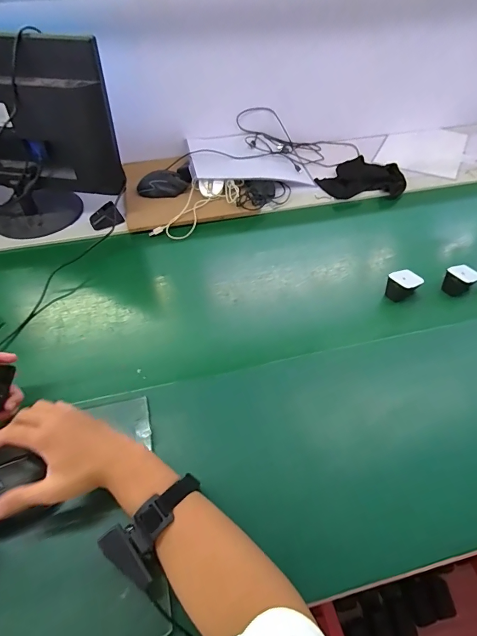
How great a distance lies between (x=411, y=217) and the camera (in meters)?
0.864

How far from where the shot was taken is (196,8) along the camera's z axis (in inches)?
29.77

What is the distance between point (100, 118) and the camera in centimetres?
66.2

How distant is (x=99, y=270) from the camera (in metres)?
0.722

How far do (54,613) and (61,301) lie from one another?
47.1cm

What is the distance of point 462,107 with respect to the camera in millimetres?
1171

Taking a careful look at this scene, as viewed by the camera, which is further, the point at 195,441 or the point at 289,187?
the point at 289,187

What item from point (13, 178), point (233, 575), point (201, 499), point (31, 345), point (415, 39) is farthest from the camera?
point (415, 39)

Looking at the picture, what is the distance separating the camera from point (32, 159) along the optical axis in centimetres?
76.5

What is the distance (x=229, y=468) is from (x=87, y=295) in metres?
0.418

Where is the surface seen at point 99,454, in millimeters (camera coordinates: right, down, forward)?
(-161, 158, 417)

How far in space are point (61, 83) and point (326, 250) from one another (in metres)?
0.582

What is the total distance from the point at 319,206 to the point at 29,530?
81.0cm

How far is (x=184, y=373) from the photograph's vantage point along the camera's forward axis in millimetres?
674

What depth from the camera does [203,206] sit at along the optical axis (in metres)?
0.830

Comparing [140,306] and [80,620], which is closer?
[80,620]

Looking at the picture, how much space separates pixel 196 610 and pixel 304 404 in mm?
396

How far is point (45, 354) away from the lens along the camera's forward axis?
592 millimetres

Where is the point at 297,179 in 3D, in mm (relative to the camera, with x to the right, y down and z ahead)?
(148, -347, 905)

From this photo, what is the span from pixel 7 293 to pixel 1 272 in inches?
2.52

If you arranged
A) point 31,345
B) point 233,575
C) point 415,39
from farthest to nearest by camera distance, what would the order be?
point 415,39, point 31,345, point 233,575

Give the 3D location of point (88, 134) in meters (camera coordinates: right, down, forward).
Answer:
(-0.288, -0.350, 0.691)

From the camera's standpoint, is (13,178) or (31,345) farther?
(13,178)
